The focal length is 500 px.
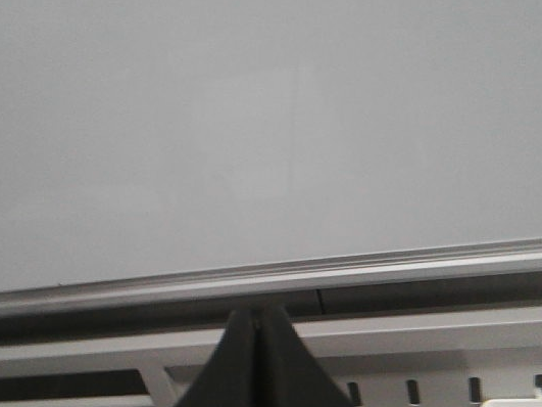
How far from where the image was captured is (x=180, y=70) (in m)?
0.263

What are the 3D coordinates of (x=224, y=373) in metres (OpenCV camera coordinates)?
(-0.008, 0.028, 0.083)

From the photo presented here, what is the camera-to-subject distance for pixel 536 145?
0.837 ft

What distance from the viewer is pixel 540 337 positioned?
0.305 meters

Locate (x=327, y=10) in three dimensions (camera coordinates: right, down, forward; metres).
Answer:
(0.027, -0.091, 0.240)

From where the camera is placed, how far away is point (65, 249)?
0.326 m

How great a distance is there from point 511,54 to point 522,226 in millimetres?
94

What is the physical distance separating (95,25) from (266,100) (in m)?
0.096

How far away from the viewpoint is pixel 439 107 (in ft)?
0.831

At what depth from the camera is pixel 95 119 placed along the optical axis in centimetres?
28.2

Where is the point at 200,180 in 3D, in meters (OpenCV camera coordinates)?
(-0.041, -0.013, 0.290)

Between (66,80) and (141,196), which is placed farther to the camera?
(141,196)

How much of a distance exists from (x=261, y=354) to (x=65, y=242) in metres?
0.268

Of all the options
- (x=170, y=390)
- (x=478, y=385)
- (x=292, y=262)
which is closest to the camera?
(x=292, y=262)

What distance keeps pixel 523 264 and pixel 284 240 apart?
134 mm

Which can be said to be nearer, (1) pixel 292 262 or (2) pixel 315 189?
(2) pixel 315 189

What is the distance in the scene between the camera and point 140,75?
0.267 meters

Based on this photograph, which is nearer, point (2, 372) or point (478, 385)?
point (478, 385)

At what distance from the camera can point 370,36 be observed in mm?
243

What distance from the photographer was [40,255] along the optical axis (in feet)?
1.088

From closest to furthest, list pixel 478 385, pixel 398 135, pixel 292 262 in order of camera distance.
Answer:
1. pixel 398 135
2. pixel 292 262
3. pixel 478 385

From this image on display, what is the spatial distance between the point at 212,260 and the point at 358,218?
95 millimetres
